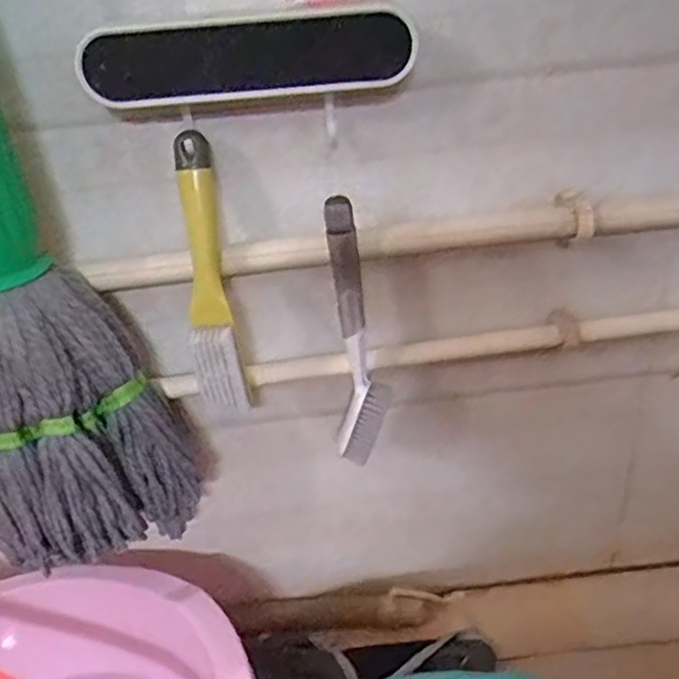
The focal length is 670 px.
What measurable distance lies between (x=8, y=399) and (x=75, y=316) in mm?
76

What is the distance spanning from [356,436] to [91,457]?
221mm

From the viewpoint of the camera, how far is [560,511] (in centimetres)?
79.8

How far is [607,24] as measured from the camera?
1.800ft

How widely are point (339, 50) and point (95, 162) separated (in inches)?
8.00

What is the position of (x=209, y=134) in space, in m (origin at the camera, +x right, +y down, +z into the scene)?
(-0.101, -0.160, 0.523)

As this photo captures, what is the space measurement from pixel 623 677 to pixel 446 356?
409mm

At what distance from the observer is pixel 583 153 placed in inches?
21.43

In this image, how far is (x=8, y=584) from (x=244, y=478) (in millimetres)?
251

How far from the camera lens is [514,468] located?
0.754m

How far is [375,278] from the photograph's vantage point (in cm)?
60.2

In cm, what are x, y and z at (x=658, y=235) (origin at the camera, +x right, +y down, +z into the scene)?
(28.4, -9.2, 59.7)

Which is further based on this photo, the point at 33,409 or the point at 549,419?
the point at 549,419

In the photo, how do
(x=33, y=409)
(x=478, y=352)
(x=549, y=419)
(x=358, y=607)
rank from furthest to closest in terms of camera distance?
(x=358, y=607) > (x=549, y=419) > (x=478, y=352) > (x=33, y=409)

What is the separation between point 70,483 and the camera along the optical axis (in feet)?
1.709

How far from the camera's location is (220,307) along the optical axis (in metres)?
0.510

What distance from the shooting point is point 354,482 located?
2.419ft

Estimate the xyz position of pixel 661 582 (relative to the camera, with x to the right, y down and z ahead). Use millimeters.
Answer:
(396, 299, 824)

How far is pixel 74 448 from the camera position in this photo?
0.506 metres

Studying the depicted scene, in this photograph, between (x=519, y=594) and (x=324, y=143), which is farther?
(x=519, y=594)

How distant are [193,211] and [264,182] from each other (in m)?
0.067

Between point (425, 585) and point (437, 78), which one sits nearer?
point (437, 78)

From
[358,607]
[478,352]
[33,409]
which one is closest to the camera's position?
[33,409]
